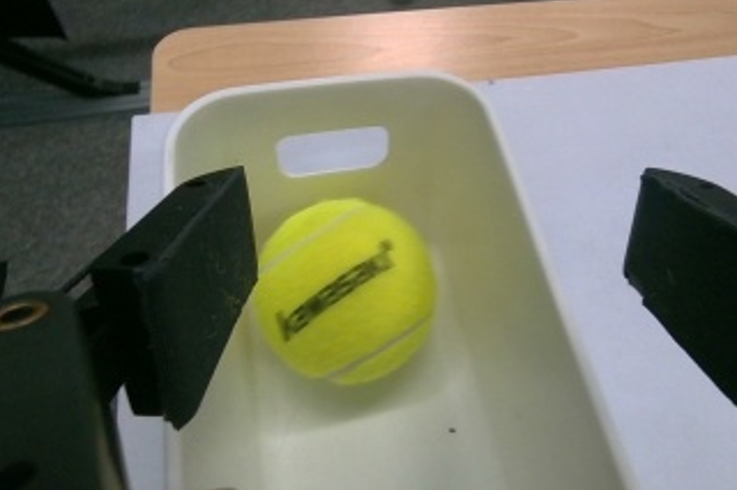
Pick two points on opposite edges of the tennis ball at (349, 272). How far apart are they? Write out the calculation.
Real span ~ 6.4 cm
Opposite edges: (325, 377), (366, 203)
Apparent span = sqrt((366 - 325)**2 + (377 - 203)**2) = 179 px
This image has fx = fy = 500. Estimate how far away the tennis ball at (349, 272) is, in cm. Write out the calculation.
Distance = focal length * real span / apparent span = 500 * 6.4 / 179 = 17.9 cm
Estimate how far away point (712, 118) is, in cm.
30.3
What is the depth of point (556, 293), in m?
0.127
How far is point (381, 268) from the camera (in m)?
0.169
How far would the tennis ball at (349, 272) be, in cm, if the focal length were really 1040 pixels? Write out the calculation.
Distance = focal length * real span / apparent span = 1040 * 6.4 / 179 = 37.2 cm
